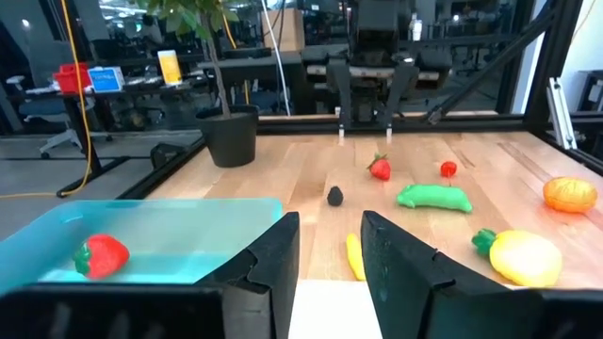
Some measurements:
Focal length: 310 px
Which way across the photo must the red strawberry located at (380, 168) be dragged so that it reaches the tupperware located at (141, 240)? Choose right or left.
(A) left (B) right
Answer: A
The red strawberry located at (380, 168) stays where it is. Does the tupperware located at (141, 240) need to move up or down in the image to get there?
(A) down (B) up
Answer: B
